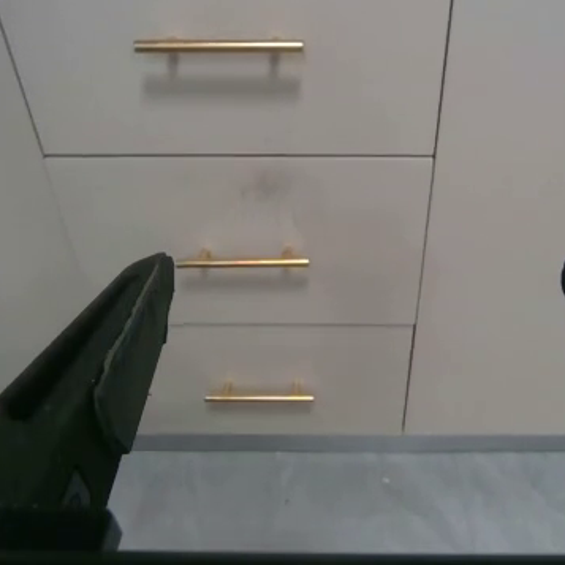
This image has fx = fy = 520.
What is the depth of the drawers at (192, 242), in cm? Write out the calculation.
True size ~ 40.0 cm
Opposite edges: (68, 242), (421, 242)
Apparent size = 421 - 68 = 353 px
Distance = focal length * true size / apparent size = 520 * 40.0 / 353 = 58.9 cm
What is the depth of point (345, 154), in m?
0.521
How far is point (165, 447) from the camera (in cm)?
86.8
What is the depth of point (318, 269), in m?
0.600
